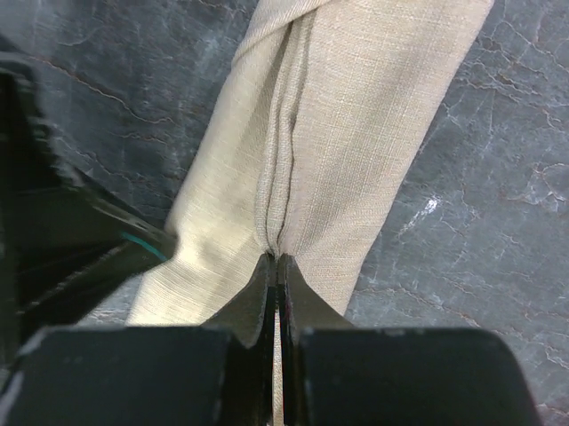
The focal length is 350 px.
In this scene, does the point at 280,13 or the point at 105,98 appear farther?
the point at 105,98

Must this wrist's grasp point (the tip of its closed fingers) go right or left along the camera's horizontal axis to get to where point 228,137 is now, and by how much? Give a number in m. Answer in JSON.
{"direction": "left", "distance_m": 0.023}

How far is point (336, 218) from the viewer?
162 millimetres

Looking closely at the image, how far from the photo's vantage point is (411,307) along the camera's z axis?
20.8cm

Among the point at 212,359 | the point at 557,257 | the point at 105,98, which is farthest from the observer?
the point at 557,257

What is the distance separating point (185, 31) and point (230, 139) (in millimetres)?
50

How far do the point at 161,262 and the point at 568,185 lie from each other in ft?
0.704

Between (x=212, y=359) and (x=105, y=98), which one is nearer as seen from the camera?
(x=212, y=359)

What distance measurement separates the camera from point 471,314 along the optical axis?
0.212 m

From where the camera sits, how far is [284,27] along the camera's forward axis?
0.459 feet

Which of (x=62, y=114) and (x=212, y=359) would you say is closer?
(x=212, y=359)

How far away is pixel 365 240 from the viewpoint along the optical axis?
17.1 centimetres

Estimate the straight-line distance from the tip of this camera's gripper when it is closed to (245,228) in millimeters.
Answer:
33

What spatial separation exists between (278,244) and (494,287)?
141 millimetres

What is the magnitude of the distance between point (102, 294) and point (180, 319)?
0.055 metres

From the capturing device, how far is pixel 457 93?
0.163 m

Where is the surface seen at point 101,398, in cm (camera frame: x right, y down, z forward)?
(-1.6, 1.6, 3.0)

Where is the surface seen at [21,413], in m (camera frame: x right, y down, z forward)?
(-0.022, 0.017, 0.030)

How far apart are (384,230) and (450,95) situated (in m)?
0.074

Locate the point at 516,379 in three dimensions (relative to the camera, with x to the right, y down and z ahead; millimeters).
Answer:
(21, 15, 31)

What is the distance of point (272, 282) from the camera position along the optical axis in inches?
4.29

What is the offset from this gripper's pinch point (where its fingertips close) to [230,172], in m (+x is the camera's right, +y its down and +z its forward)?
(-0.022, -0.040, 0.013)

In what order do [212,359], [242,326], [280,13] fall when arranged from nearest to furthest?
[212,359] → [242,326] → [280,13]

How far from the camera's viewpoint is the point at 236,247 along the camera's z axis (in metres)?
0.177

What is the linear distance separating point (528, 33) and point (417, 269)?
0.126 metres

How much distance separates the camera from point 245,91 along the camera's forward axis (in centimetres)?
14.9

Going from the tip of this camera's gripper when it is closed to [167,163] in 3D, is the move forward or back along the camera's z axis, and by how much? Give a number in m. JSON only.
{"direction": "forward", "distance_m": 0.022}
